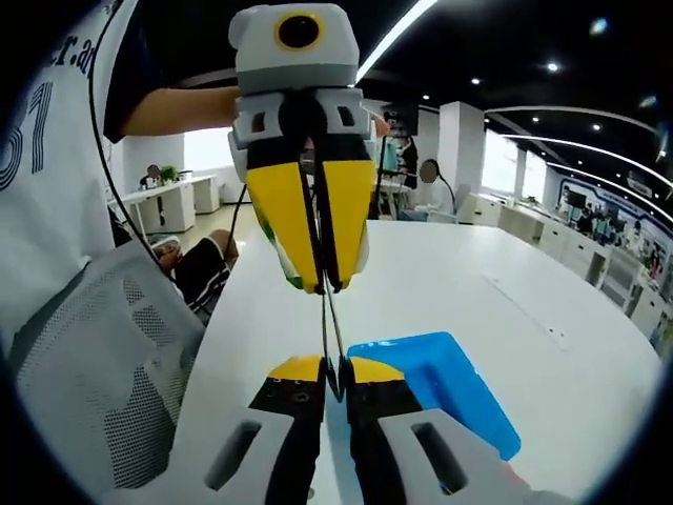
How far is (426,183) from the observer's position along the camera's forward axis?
7.028ft

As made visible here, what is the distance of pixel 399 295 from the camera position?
1.263 feet

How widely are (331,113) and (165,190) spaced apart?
327.8 centimetres

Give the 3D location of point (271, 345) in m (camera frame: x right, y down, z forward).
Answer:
(-0.085, 0.113, 0.261)

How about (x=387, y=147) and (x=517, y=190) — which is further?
(x=517, y=190)

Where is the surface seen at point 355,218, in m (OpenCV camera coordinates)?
(0.006, -0.013, 0.073)

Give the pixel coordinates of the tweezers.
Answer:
(329,315)

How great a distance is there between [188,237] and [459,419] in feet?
10.715

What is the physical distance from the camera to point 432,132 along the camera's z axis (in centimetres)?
395.0

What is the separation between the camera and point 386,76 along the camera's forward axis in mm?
2880

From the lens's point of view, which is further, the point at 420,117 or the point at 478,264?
the point at 420,117

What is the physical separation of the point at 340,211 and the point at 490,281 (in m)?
0.523

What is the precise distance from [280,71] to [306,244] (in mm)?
119

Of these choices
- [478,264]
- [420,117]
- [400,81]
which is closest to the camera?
[478,264]

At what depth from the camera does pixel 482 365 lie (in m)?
0.229

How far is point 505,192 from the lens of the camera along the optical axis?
414.6 centimetres

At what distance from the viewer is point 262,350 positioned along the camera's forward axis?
25.1 cm

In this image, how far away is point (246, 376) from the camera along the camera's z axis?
0.211 metres
